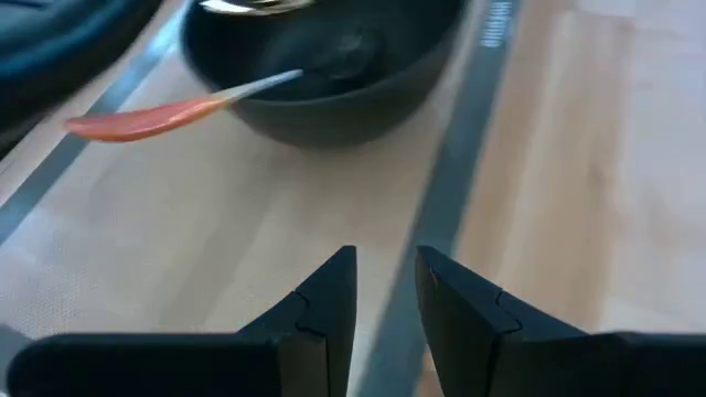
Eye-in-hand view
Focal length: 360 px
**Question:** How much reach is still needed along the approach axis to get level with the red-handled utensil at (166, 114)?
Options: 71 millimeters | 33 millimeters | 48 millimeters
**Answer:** 33 millimeters

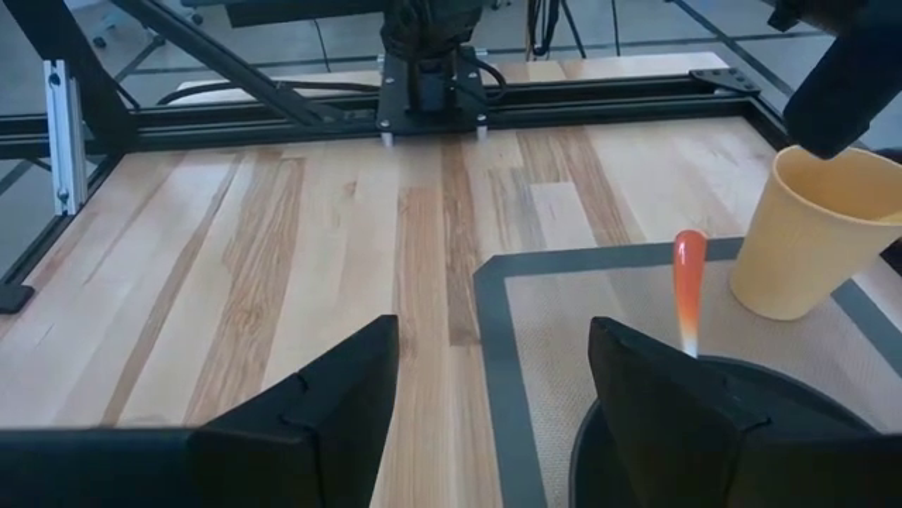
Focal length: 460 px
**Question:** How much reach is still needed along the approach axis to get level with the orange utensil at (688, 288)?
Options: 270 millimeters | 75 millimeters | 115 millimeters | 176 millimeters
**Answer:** 115 millimeters

